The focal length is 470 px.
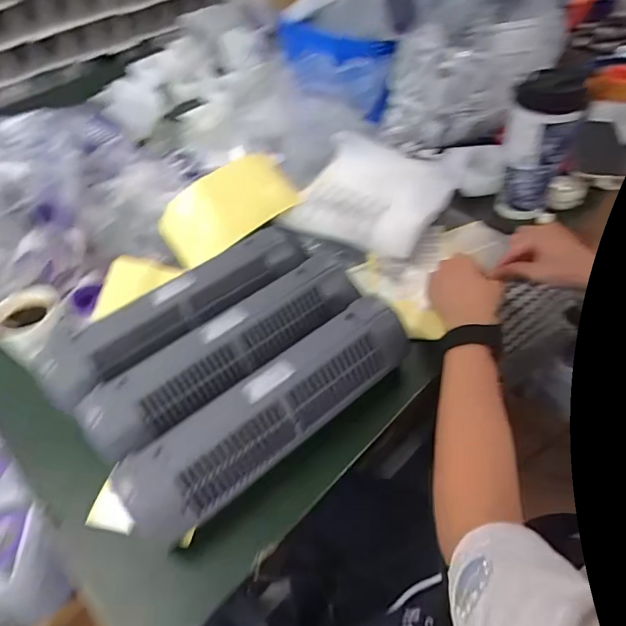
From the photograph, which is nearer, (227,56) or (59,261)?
(59,261)

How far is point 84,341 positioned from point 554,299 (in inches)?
22.10

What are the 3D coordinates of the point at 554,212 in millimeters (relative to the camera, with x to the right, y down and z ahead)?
(353, -148, 686)

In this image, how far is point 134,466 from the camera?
392 mm

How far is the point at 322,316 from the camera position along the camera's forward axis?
53.0 centimetres

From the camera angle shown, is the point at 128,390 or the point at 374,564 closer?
the point at 128,390

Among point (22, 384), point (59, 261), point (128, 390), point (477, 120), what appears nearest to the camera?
point (128, 390)

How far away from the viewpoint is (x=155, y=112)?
1171mm

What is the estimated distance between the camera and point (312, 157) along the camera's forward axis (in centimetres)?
81.4

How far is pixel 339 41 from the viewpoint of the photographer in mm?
850

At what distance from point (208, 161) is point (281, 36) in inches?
15.90

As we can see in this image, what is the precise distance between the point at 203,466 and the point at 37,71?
6.370 ft

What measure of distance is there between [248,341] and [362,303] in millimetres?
126

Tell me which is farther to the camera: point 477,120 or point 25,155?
point 477,120

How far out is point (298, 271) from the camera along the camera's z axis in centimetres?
53.5

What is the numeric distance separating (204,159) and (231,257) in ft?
1.268

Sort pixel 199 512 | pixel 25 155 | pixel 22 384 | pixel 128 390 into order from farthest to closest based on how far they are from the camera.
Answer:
pixel 25 155
pixel 22 384
pixel 128 390
pixel 199 512

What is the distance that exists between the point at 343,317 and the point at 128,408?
8.84 inches

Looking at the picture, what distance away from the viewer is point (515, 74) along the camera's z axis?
747mm

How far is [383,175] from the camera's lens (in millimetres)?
721

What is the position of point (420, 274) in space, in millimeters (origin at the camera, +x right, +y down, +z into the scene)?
(143, -51, 626)

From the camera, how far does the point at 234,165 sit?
69.0 centimetres

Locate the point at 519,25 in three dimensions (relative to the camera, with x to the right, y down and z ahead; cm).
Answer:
(31.6, -43.9, 71.6)
